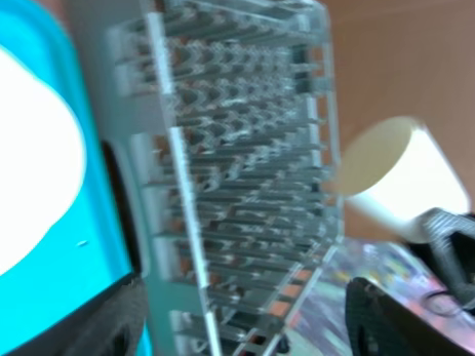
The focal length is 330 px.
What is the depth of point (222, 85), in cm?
48.7
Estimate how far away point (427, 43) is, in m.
0.767
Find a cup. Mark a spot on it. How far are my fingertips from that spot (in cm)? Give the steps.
Where the fingertips would meet: pixel (243, 290), depth ≈ 9.5 cm
Cup: pixel (397, 181), depth ≈ 23.1 cm
Forward = object depth − fingertip depth = 23.1 − 9.5 = 13.6 cm
Right of the fingertips ≈ 10.6 cm
Down from the fingertips ≈ -2.7 cm
Total distance = √(forward² + right² + down²) = √(13.6² + 10.6² + (-2.7)²) = 17.5 cm
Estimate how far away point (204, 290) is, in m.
0.332
